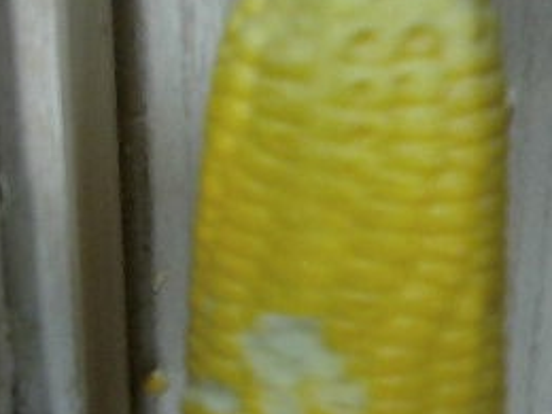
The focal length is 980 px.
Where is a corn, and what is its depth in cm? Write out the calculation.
Pixel: (353, 289)
Edges: (199, 197), (505, 201)
Span in the image = sqrt((505 - 199)^2 + (201 - 197)^2) = 306 px
Actual span ≈ 4.0 cm
Distance from the camera = focal length * actual span / span in the image = 980 * 4.0 / 306 = 12.8 cm
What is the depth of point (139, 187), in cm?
21.3
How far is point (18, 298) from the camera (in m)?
0.16
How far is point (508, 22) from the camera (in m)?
0.20
